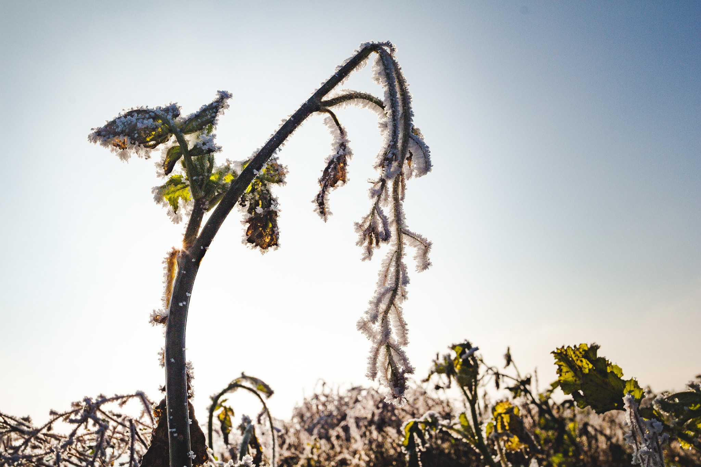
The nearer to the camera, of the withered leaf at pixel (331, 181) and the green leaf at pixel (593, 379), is the withered leaf.
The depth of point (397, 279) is 0.309 metres.
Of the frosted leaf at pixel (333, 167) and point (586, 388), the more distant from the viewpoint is point (586, 388).
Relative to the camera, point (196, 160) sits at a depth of 0.320 metres.
